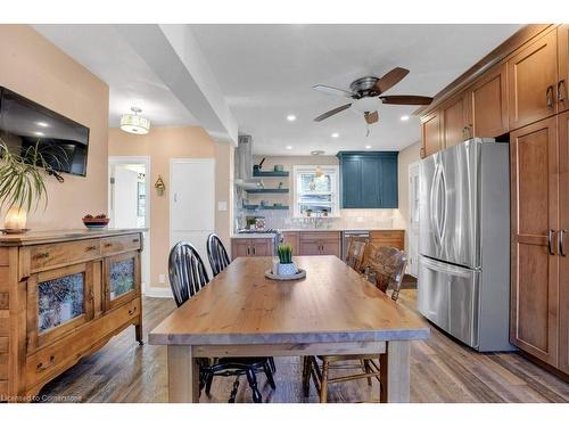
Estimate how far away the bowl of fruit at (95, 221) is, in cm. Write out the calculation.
Edges: (82, 221), (109, 220)
Physical size ≈ 22.1 cm
Size in the image = sqrt((109 - 82)^2 + (221 - 220)^2) = 27 px
Focal length ≈ 300 px
Distance from the camera = focal length * physical size / size in the image = 300 * 22.1 / 27 = 245.6 cm
